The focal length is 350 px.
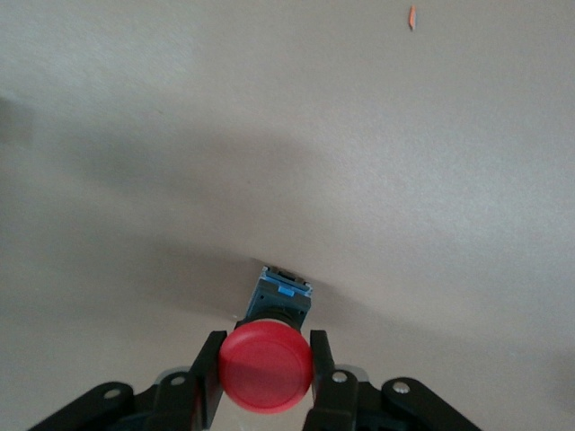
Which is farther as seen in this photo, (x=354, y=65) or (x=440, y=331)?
(x=440, y=331)

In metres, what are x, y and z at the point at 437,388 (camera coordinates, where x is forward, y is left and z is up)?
(0.224, -0.095, -0.110)

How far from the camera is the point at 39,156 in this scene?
201mm

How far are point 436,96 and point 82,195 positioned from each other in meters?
0.212

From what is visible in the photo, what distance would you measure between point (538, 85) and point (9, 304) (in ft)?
1.115

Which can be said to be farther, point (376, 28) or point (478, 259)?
point (478, 259)

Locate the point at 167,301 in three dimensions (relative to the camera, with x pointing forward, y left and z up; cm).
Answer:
(21.5, 7.6, -5.1)

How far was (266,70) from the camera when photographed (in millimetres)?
192

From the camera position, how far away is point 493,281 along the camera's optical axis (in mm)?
211

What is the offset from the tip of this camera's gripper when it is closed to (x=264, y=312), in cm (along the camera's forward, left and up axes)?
(0.2, 0.2, 1.8)

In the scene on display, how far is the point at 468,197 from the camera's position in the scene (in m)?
0.202

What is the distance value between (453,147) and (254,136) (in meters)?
0.113

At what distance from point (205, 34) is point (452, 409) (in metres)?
0.202

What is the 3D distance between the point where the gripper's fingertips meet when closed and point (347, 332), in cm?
7.1

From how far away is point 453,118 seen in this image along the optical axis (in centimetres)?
19.5

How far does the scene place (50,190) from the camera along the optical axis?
0.204 metres

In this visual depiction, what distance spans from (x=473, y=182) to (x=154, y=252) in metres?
0.193

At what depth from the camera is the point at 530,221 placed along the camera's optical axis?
204 mm

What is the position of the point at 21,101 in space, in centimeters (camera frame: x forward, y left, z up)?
(19.5, 15.2, 6.7)

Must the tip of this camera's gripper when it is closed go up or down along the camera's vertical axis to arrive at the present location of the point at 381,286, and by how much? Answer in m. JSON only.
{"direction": "up", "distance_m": 0.021}

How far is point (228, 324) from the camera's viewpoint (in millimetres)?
218

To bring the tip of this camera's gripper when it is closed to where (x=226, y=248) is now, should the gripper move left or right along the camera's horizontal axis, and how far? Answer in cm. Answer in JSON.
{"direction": "left", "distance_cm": 2.8}

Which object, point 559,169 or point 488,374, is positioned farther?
point 488,374

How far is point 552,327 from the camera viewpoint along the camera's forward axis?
8.49 inches

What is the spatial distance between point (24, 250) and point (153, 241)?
8.0cm
